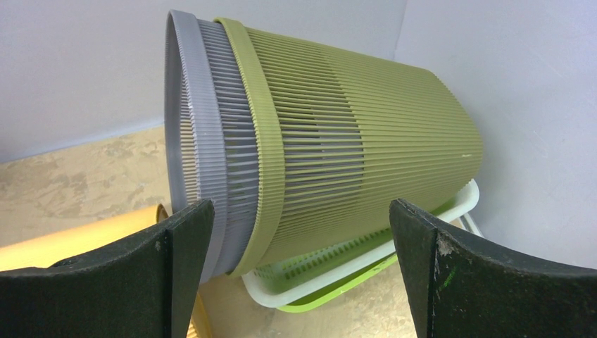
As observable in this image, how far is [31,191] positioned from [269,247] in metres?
0.61

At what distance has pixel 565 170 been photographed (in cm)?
36.9

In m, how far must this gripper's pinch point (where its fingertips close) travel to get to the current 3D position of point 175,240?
0.06

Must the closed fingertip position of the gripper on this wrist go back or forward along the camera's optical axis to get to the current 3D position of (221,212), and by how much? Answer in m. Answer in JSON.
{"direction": "forward", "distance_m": 0.061}

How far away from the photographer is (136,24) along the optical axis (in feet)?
1.67

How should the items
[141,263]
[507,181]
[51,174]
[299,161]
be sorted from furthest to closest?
[51,174]
[507,181]
[299,161]
[141,263]

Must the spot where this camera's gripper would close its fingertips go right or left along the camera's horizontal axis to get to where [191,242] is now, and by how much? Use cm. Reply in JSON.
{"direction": "left", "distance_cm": 4.3}

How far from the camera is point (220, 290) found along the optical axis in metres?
0.48

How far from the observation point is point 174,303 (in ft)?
0.34

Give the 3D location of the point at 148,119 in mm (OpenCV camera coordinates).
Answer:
(-342, -118, 663)

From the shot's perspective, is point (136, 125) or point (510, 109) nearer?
point (510, 109)

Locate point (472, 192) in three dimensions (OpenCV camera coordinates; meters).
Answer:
(0.233, 0.027, 0.420)

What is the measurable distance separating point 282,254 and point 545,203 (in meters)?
0.37

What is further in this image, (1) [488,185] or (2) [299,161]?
(1) [488,185]

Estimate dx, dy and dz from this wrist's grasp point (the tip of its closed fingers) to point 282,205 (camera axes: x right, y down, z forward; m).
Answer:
(-0.015, 0.009, 0.082)

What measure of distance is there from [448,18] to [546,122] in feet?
0.79

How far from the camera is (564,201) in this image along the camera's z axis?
1.250ft

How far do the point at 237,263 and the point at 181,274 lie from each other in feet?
0.57

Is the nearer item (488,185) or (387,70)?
(387,70)

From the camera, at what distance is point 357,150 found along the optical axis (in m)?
0.27

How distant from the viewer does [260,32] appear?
0.962 feet

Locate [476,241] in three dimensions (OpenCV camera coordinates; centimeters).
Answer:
(5.2, 2.1, 9.1)

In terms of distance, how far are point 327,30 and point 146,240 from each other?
615mm

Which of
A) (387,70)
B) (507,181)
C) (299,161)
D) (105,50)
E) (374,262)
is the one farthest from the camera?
(105,50)

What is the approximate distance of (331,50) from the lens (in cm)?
33.5

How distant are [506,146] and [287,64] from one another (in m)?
0.37

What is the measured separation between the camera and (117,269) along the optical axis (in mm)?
73
